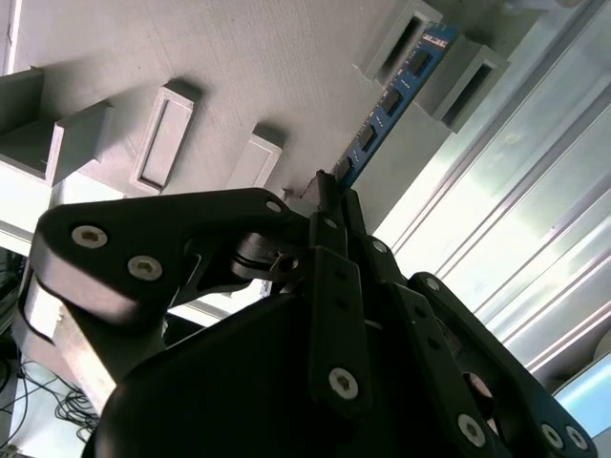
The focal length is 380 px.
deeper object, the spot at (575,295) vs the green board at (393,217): green board not found
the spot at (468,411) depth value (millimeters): 72
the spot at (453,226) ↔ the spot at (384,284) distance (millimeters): 141
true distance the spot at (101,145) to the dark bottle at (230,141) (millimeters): not visible
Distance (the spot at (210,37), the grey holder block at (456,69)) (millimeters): 112
